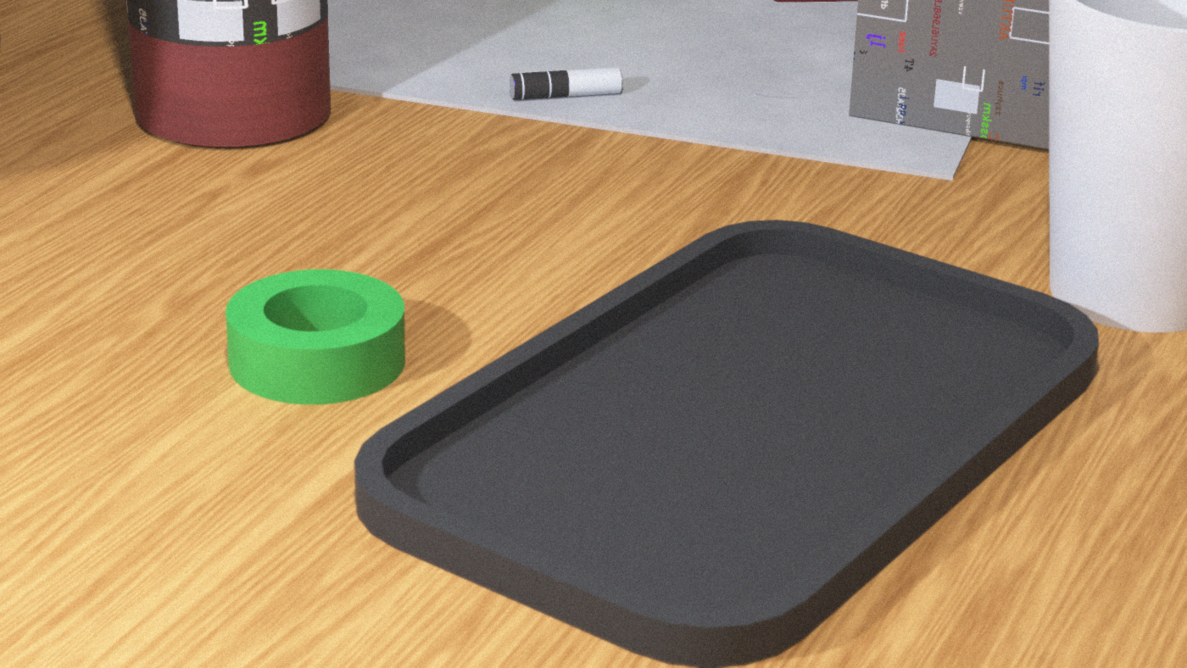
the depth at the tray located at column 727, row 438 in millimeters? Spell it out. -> six hundred seventy-six millimetres
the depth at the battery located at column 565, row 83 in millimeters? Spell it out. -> nine hundred eleven millimetres
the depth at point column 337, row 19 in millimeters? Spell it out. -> nine hundred ninety-one millimetres
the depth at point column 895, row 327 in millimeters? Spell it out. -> seven hundred forty-two millimetres
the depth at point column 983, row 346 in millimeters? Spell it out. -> seven hundred thirty-two millimetres
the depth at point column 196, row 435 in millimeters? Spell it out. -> six hundred seventy-six millimetres
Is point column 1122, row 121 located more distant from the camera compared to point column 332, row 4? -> no
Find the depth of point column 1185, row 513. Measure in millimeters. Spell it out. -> six hundred fifty-one millimetres
